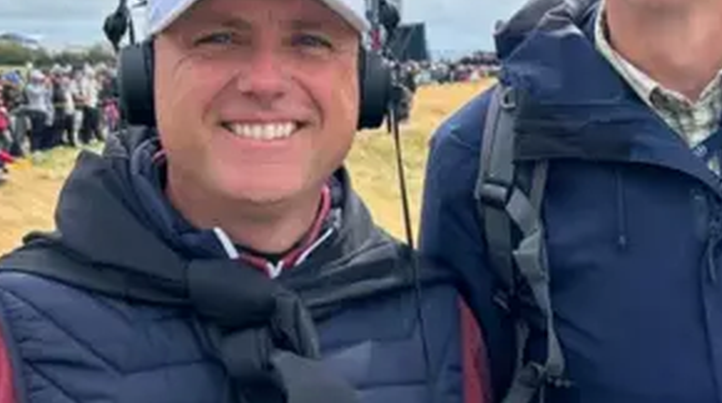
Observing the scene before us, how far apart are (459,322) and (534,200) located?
30 cm

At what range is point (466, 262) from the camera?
311cm

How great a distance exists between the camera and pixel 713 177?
278 cm

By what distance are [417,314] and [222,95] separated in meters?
0.59

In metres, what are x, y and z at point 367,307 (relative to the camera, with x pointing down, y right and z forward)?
(0.21, 0.01, 2.83)

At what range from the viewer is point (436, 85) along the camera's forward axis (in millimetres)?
79834

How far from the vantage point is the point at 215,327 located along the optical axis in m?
2.64

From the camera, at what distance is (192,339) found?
8.71 ft

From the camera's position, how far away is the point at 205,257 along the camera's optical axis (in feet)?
8.94

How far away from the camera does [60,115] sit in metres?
36.9

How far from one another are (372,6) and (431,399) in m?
0.80

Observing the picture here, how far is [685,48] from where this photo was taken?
2.90m

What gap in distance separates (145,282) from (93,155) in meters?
0.35

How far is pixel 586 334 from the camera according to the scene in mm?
2912

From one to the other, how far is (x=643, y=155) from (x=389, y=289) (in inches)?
22.5

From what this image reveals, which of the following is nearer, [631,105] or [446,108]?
[631,105]

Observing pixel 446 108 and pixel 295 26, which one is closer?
pixel 295 26

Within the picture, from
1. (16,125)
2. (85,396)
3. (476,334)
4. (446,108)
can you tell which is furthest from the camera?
(446,108)

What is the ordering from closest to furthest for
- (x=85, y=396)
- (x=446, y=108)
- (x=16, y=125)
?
(x=85, y=396)
(x=16, y=125)
(x=446, y=108)

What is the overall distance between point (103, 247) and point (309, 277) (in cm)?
39

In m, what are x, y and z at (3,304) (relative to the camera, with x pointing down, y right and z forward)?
(0.18, -0.62, 2.59)

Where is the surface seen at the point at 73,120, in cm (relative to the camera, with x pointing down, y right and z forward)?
(-207, -727, 3731)

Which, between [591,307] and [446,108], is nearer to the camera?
[591,307]
